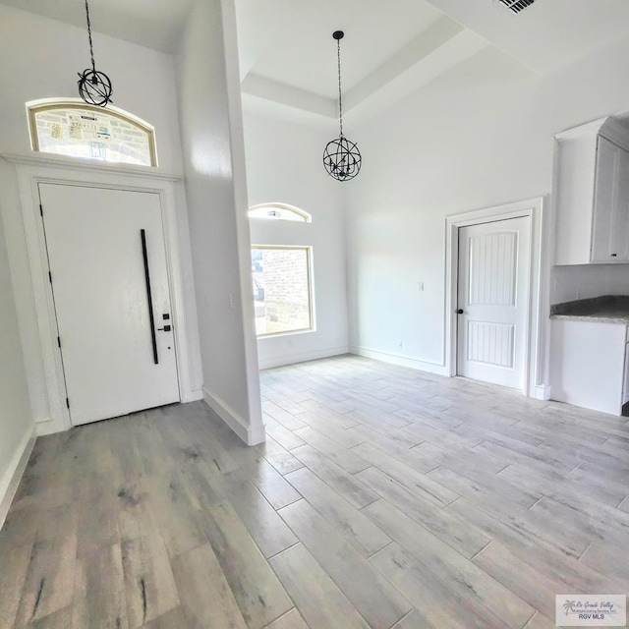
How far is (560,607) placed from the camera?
1.36m

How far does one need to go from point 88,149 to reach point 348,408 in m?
3.83

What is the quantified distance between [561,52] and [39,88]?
4854 mm

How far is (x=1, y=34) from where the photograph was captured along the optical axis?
2867mm

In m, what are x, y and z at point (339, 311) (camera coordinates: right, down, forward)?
(0.48, -0.07, 6.18)

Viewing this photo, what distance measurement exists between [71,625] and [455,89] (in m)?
5.65

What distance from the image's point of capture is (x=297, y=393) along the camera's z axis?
4.13m

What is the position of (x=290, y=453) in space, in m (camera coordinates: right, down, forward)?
(-0.20, 1.15, 2.67)

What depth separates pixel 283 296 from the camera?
564 centimetres

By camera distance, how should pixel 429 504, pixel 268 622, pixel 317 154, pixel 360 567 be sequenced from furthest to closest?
pixel 317 154 > pixel 429 504 > pixel 360 567 > pixel 268 622

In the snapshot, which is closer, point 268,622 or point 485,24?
point 268,622

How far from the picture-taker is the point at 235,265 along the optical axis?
2729 mm

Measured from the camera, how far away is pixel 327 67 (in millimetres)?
4301

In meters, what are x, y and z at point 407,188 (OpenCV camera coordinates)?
(1.39, -1.89, 4.85)

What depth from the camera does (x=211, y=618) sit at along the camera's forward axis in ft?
4.49

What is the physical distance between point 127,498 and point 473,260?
439 cm

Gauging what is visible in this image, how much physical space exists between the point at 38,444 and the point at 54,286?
1.47 metres

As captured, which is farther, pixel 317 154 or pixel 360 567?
pixel 317 154

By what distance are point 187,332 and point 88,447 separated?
1448mm

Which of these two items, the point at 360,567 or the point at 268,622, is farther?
the point at 360,567

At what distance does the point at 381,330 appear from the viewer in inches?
220

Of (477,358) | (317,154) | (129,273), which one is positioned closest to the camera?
(129,273)

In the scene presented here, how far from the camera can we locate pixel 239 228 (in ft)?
8.57
